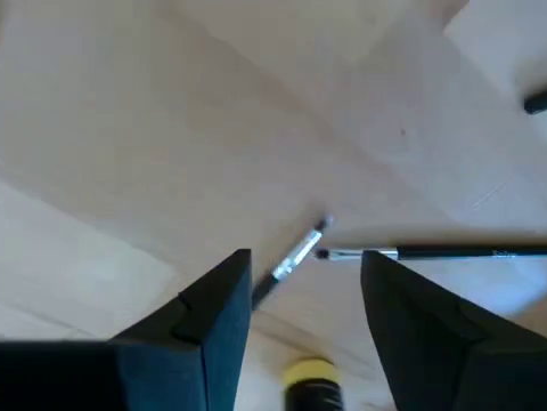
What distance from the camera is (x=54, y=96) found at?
13.0 centimetres

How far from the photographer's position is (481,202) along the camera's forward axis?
15.9 centimetres

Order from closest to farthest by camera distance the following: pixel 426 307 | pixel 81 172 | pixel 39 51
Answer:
1. pixel 426 307
2. pixel 39 51
3. pixel 81 172

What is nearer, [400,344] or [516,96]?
[400,344]

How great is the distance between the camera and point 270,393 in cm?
23.1

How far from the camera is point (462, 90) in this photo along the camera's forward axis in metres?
0.133

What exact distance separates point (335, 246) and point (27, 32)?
0.140m

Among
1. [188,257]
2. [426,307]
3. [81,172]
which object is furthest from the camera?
[188,257]

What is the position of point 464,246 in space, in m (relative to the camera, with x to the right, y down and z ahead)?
(0.089, 0.019, 0.171)

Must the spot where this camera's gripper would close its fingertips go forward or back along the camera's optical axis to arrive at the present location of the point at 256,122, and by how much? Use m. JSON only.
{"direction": "forward", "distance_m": 0.028}

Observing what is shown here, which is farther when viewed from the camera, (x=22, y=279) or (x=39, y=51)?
(x=22, y=279)

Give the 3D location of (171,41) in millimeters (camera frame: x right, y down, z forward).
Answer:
(-34, -54, 121)

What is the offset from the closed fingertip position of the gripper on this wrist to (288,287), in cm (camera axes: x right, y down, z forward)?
(-0.4, 2.2, 7.3)

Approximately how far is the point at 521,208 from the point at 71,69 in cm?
18.8

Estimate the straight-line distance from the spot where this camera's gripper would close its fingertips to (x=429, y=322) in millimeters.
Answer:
44

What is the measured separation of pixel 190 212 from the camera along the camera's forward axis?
0.517 ft

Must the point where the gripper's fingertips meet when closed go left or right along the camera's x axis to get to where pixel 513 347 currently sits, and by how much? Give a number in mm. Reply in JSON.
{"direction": "right", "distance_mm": 26}

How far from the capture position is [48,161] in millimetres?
143

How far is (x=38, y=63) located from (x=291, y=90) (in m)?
0.086

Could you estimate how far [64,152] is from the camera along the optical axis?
5.55 inches

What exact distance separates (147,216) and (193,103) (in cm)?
5.4

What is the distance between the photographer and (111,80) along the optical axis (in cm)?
12.7

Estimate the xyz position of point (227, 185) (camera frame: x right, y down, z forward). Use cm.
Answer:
(-1.9, -0.8, 15.1)

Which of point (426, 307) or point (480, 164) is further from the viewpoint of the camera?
point (480, 164)

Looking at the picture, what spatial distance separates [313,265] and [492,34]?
0.114m

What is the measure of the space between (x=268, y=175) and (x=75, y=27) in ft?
0.270

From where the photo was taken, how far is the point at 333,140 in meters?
0.142
